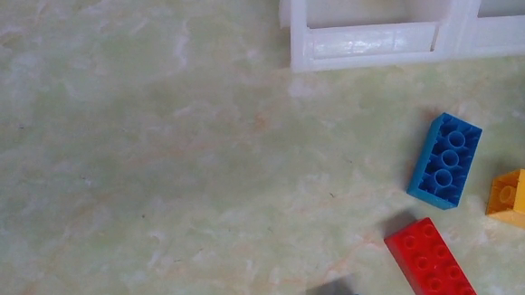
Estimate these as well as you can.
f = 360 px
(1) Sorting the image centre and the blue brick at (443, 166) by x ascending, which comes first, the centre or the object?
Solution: the centre
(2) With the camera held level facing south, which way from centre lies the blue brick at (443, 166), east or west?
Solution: west
